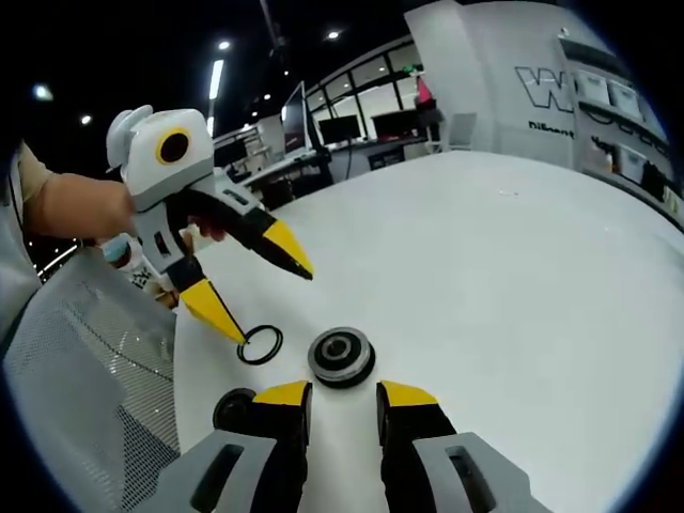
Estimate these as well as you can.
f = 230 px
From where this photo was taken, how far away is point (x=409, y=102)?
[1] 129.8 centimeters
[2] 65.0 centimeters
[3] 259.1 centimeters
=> 3
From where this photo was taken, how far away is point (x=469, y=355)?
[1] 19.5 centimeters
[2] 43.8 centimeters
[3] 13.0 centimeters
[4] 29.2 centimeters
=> 3
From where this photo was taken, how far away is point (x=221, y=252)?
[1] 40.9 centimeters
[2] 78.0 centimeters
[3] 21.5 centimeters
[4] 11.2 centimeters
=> 1
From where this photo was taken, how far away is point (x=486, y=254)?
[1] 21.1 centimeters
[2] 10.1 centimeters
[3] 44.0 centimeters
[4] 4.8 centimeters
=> 1
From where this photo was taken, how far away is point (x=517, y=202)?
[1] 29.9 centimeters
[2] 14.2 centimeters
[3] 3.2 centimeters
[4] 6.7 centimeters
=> 1
